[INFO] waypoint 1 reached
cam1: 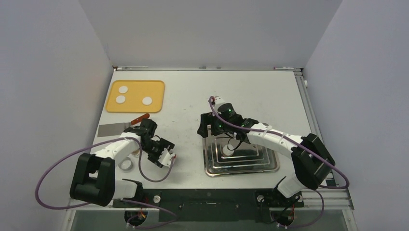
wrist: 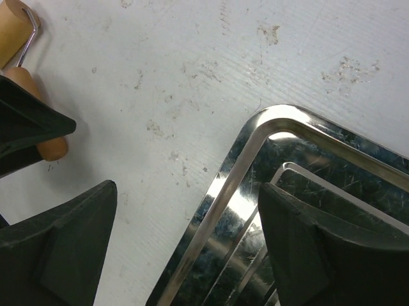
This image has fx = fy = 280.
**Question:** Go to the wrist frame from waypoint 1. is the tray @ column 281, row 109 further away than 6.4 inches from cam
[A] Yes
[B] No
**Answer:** A

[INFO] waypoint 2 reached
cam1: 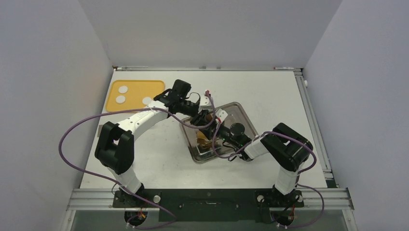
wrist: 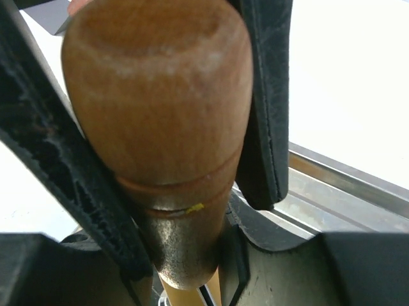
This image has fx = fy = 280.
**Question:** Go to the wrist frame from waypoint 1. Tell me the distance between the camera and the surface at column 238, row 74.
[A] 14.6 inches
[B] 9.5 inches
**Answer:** B

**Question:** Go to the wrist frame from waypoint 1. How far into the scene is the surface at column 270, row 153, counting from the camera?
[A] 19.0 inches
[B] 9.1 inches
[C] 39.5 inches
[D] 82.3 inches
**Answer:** B

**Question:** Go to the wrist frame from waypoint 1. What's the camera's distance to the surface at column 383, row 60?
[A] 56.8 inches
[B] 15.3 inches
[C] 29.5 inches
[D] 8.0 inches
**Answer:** D

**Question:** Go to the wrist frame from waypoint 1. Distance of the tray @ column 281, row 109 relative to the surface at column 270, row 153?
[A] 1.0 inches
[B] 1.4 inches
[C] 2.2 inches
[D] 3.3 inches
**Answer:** B

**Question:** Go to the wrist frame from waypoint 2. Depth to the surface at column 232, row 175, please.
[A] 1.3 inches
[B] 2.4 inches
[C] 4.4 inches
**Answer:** B

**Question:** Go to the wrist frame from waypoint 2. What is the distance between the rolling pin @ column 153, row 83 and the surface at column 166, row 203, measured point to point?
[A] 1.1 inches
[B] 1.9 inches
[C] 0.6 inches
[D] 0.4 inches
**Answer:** A

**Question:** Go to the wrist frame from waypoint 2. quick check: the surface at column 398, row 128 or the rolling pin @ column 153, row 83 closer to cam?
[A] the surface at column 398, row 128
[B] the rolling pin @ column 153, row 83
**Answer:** B

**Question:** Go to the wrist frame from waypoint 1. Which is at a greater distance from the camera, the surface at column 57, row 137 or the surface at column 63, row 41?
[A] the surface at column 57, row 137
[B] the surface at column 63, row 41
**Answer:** B

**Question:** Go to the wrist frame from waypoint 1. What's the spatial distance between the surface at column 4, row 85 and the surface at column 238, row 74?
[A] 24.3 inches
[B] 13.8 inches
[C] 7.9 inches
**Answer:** C

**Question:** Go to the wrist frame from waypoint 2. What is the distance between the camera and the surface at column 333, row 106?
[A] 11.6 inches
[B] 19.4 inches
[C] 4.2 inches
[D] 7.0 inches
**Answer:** A

